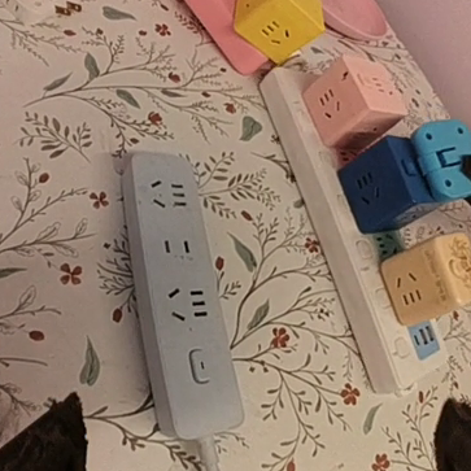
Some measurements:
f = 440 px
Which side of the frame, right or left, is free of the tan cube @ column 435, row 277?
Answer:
left
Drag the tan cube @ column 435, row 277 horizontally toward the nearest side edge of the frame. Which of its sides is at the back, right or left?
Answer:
left
